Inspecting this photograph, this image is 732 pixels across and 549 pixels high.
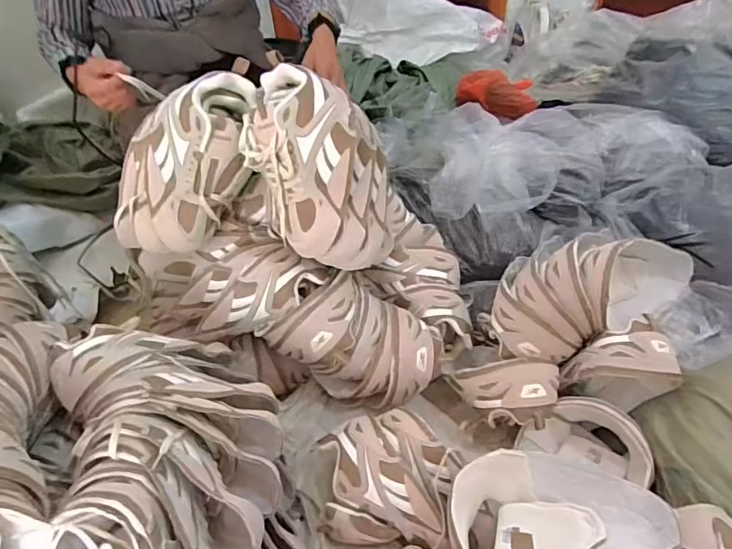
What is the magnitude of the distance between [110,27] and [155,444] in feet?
2.476

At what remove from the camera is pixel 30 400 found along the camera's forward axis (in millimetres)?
634

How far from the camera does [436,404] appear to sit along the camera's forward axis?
0.885m

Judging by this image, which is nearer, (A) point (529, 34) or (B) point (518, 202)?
(B) point (518, 202)

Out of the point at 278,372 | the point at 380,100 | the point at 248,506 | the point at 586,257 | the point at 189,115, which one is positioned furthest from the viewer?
the point at 380,100

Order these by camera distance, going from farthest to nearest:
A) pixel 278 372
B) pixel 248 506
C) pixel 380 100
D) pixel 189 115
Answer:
1. pixel 380 100
2. pixel 278 372
3. pixel 189 115
4. pixel 248 506

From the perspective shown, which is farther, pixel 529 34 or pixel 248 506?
pixel 529 34

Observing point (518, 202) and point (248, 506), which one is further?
point (518, 202)

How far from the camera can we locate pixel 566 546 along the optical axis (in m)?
0.588

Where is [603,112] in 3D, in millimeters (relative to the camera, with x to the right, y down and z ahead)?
(560, -380, 1184)

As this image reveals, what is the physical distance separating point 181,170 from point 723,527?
29.84 inches

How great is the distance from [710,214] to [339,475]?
2.856 feet

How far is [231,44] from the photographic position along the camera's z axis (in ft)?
3.292

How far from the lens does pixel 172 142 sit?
2.211 feet

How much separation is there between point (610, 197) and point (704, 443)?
62.3 centimetres

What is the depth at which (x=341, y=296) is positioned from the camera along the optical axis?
2.576 ft

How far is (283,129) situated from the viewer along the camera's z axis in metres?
0.635

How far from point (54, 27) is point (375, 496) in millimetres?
956

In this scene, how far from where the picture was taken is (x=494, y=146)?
0.931 metres

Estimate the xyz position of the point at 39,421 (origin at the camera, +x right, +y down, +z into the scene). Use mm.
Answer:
(-434, 195, 668)

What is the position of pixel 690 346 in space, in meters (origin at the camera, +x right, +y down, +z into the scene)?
(0.525, 0.116, 0.814)

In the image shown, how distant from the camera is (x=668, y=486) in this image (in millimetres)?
662

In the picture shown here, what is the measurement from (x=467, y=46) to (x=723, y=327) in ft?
4.178
